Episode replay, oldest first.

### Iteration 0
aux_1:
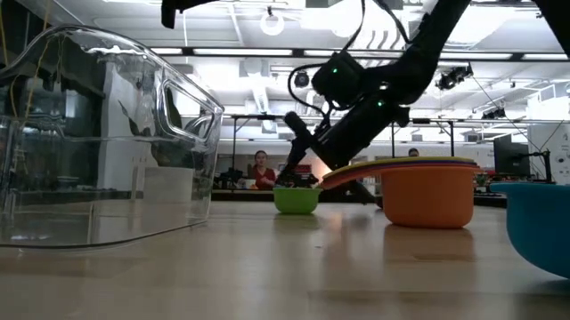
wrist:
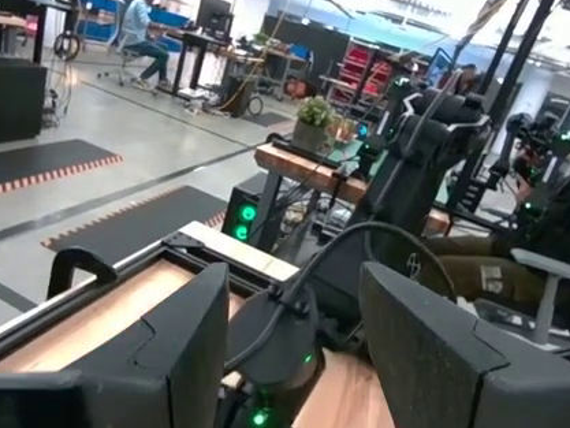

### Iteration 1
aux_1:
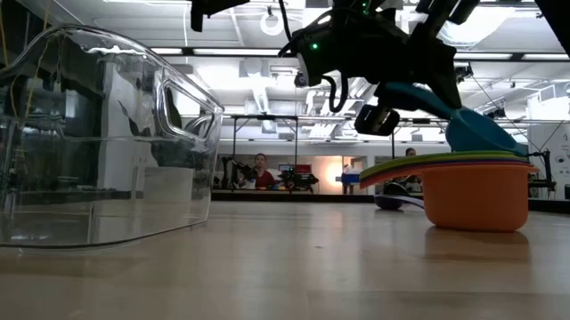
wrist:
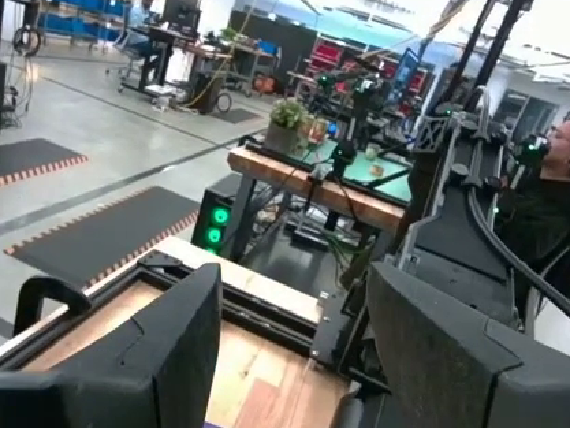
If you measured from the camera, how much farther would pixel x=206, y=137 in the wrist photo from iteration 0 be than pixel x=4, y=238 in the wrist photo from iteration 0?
2.8 m.
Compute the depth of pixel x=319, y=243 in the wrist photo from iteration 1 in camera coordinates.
2.7 m.
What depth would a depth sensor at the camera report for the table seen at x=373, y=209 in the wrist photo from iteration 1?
1.6 m.
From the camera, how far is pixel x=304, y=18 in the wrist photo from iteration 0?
5.3 m.
